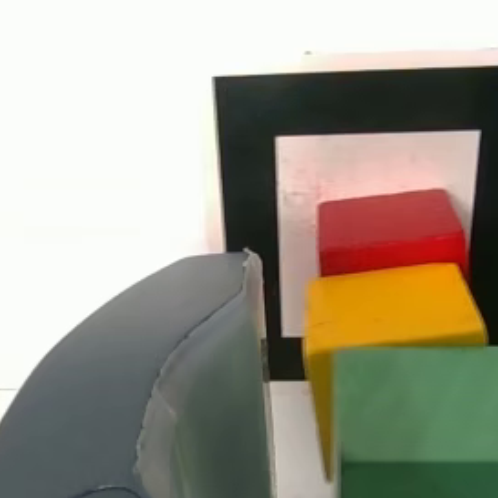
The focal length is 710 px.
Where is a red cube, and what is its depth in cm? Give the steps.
Location: (380, 232)
Edges: (318, 233), (464, 233)
Apparent span = 464 - 318 = 146 px
Real span: about 4.0 cm
Distance from the camera = focal length * real span / apparent span = 710 * 4.0 / 146 = 19.5 cm
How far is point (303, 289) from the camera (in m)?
0.240
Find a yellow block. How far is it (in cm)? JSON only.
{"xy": [422, 305], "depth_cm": 17.4}
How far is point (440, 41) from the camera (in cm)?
20.1
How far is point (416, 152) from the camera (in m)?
0.216
